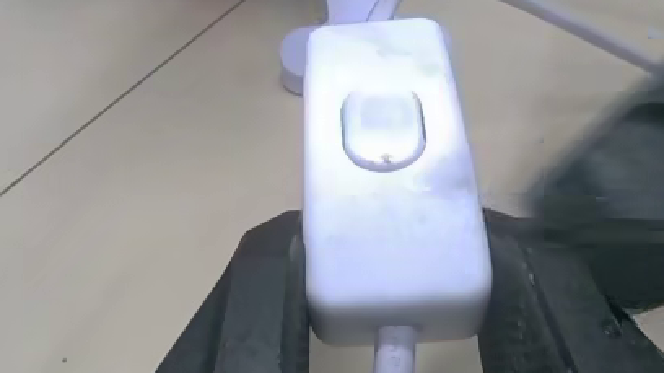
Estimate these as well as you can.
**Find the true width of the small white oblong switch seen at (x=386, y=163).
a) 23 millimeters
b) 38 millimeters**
a) 23 millimeters

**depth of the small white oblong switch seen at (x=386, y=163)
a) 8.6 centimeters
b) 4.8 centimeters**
a) 8.6 centimeters

